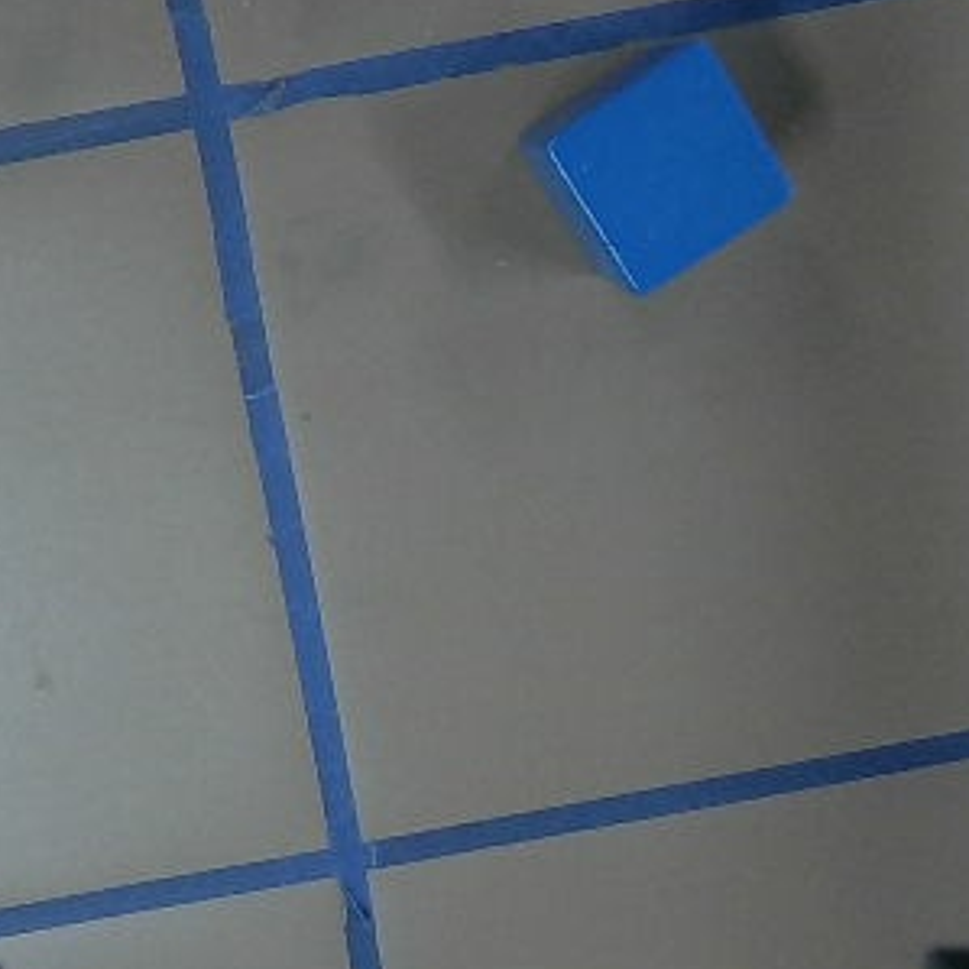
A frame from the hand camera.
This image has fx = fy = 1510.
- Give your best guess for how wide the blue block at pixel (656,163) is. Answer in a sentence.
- Width-wise, the blue block at pixel (656,163) comes in at 5 centimeters.
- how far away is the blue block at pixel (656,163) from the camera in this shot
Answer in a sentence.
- The blue block at pixel (656,163) is at a depth of 39 centimeters.
